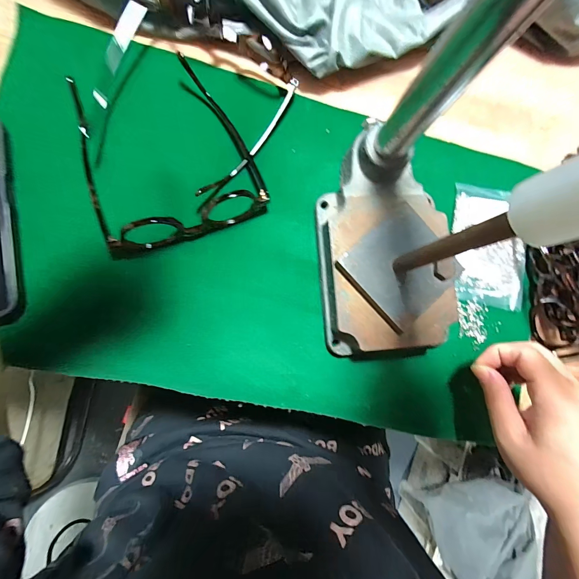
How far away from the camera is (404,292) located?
0.254m

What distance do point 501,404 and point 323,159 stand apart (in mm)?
256

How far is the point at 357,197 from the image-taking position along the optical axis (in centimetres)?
26.7

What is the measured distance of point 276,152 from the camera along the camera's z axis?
11.43 inches

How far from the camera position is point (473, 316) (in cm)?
30.1

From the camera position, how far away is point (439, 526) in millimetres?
743

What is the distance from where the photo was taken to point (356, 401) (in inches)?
10.95

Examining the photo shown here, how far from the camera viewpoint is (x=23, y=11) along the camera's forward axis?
0.276 m

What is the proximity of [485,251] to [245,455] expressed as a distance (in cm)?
31.3

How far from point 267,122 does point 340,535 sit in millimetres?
345

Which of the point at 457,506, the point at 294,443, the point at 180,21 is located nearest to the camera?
the point at 180,21

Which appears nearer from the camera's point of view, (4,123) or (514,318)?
(4,123)

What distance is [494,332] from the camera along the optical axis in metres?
0.300

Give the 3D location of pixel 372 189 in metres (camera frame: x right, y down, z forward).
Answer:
(0.073, -0.088, 0.273)

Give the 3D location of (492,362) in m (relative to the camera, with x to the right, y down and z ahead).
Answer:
(0.161, 0.058, 0.247)

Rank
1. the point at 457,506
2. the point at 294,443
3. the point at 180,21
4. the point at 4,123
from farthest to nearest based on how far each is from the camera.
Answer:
1. the point at 457,506
2. the point at 294,443
3. the point at 180,21
4. the point at 4,123

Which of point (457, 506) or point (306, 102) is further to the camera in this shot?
point (457, 506)

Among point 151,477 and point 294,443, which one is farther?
point 294,443

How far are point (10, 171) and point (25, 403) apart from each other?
1.936 ft

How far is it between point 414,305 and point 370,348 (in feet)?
0.164

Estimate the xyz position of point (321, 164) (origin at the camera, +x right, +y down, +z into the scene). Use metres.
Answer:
(0.031, -0.120, 0.299)

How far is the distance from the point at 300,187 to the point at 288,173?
1.7cm

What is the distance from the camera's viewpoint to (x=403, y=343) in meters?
0.258
